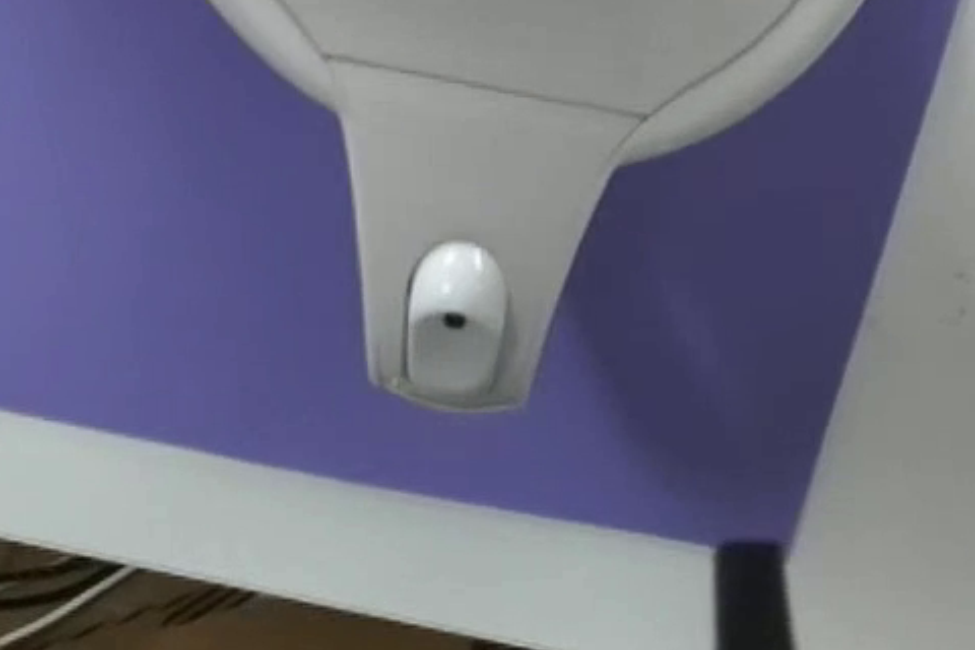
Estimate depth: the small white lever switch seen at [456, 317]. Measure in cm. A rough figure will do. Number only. 26
